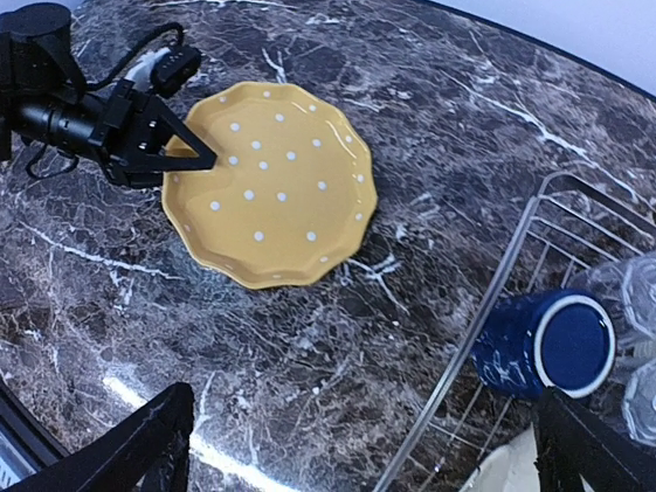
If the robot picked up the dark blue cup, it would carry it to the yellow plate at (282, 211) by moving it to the left in the frame.
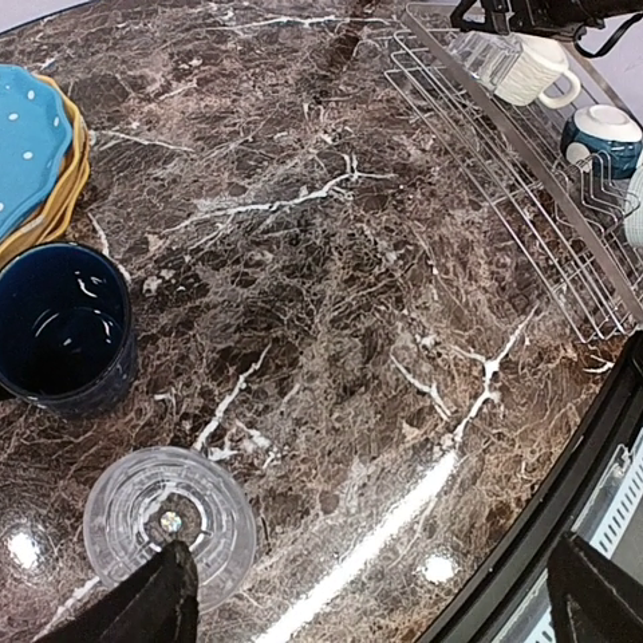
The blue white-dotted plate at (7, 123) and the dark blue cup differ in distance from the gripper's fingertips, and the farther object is the blue white-dotted plate.
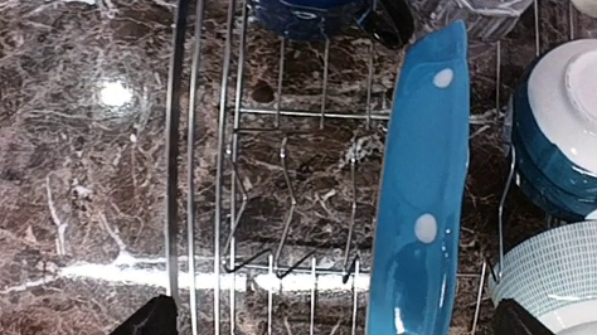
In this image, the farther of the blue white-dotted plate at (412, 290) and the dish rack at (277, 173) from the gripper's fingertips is the dish rack.
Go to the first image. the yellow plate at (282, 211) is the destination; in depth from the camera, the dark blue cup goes farther
